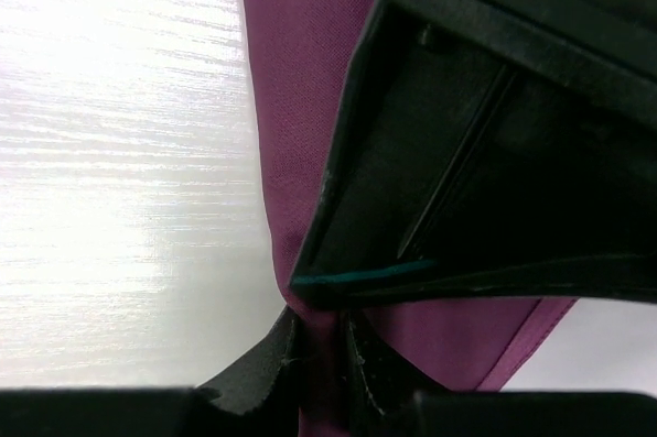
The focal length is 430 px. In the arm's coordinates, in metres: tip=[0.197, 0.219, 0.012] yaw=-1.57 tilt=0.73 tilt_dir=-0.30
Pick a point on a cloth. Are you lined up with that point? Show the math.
Cloth: pixel (470, 343)
Going straight down, the gripper lands at: (321, 314)
Error right in the picture ≈ 0.063 m
Error up in the picture ≈ -0.020 m
Picture right, in the arm's axes = (cos(yaw), sin(yaw)) = (cos(-1.57), sin(-1.57)) = (0.001, -1.000)
Picture up, in the arm's axes = (-sin(yaw), cos(yaw)) = (1.000, 0.001)
Move = error right × picture right + error up × picture up = 0.063 × (0.001, -1.000) + (-0.020) × (1.000, 0.001) = (-0.020, -0.063) m
Target = tip + move = (0.197, 0.219) + (-0.020, -0.063) = (0.177, 0.156) m
Distance to move = √((-0.020)² + (-0.063)²) = 0.066 m
Lined up (within 0.02 m)? 0.066 ≥ 0.02, so no
